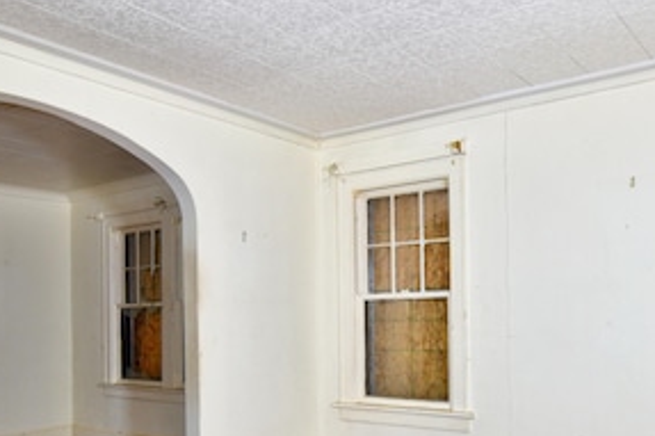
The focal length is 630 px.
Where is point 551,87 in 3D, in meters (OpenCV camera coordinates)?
(1.41, -0.79, 4.03)

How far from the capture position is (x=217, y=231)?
14.3 feet

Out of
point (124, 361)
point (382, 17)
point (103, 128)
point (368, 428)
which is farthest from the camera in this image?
point (124, 361)

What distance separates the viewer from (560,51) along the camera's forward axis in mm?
3527

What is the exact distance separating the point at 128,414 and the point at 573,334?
4655 millimetres

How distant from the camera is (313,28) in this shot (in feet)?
10.8

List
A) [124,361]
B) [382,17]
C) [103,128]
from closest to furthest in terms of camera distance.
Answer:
[382,17] → [103,128] → [124,361]

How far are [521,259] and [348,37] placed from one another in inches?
70.0

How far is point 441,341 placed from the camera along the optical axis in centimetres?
450

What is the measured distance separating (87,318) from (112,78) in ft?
12.8

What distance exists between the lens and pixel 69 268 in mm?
7237

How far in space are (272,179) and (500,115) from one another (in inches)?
66.9

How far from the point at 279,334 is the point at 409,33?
238cm

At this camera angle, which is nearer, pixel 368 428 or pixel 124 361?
pixel 368 428

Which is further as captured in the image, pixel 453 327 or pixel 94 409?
pixel 94 409

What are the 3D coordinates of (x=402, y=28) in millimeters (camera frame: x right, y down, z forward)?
(386, -905, 3277)

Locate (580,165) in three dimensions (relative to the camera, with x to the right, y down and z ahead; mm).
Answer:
(1579, -308, 3914)

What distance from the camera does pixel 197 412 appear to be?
4042mm

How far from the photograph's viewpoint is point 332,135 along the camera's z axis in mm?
5122

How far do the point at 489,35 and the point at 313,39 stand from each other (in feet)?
2.93

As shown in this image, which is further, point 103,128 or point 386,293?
point 386,293

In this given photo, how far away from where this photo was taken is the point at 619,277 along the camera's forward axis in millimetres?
3673

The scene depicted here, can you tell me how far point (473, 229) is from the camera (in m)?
4.31
